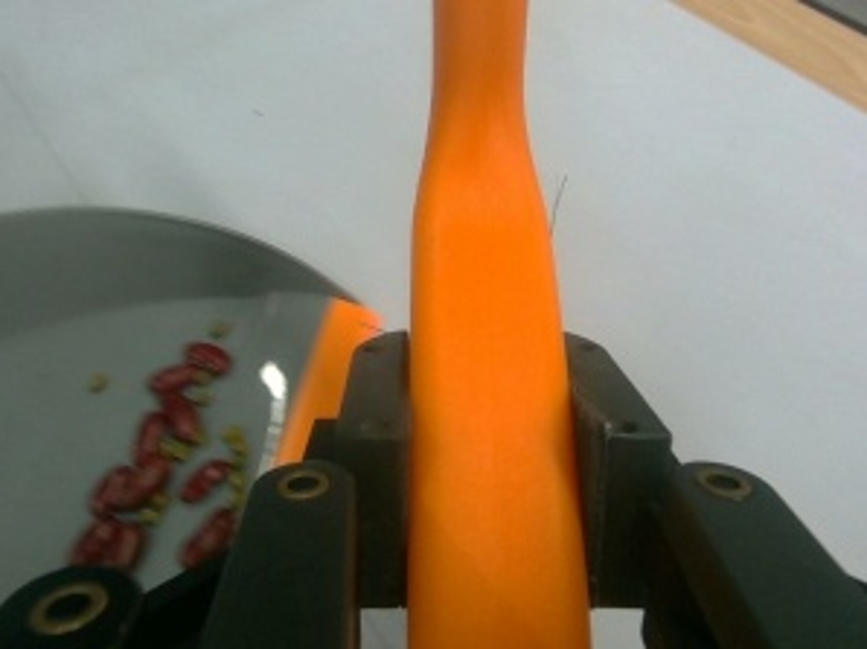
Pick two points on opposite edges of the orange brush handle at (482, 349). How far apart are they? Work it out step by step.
Real size ≈ 2.1 cm
Endpoints: (414, 349), (562, 349)
Apparent size = 562 - 414 = 148 px
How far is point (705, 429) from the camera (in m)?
0.196
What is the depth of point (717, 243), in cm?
23.7
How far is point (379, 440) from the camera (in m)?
0.077
